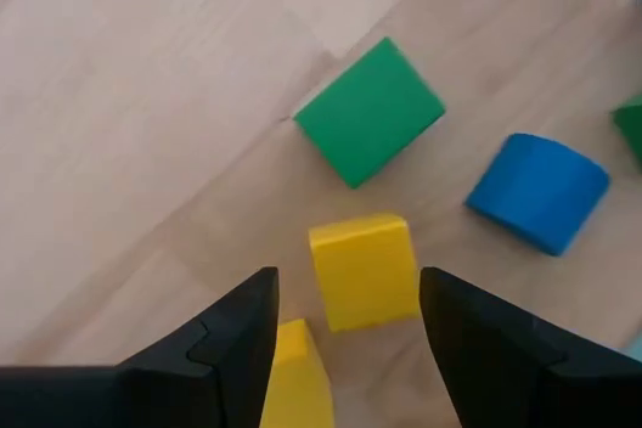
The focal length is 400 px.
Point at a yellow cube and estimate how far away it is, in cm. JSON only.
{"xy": [361, 247], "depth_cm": 11.4}
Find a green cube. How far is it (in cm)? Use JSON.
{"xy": [377, 107], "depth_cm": 11.7}
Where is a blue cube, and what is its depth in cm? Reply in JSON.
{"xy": [542, 186], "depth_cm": 12.2}
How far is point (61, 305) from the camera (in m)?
0.146
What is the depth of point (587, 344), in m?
0.063
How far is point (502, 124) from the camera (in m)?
0.139
